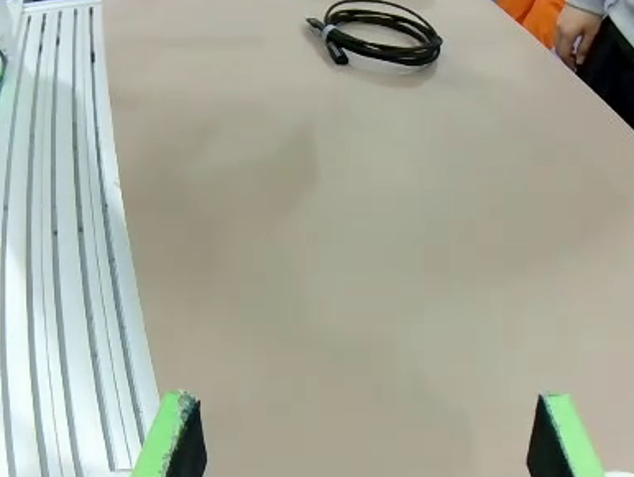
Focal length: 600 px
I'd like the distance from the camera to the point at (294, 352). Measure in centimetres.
The photo places the point at (294, 352) at a depth of 39 centimeters.
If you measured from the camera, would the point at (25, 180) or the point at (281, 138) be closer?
Between the point at (281, 138) and the point at (25, 180), the nearer to the camera turns out to be the point at (281, 138).
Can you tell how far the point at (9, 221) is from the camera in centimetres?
The depth of the point at (9, 221) is 63 centimeters.
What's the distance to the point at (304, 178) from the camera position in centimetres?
Along the camera's viewing axis, the point at (304, 178) is 51 centimeters out.
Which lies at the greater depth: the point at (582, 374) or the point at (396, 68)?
Given the point at (582, 374) and the point at (396, 68), the farther one from the lens is the point at (396, 68).
